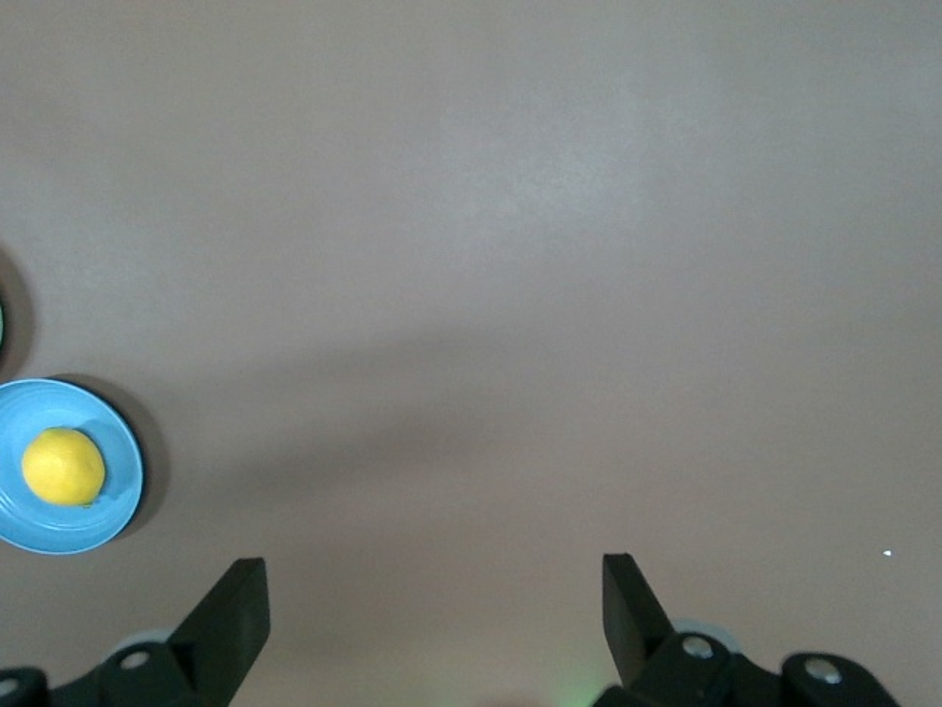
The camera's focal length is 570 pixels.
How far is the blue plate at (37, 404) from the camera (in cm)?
63.8
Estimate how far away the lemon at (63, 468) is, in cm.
57.8
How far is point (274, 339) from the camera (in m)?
0.603
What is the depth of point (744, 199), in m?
0.580
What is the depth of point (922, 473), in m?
0.634
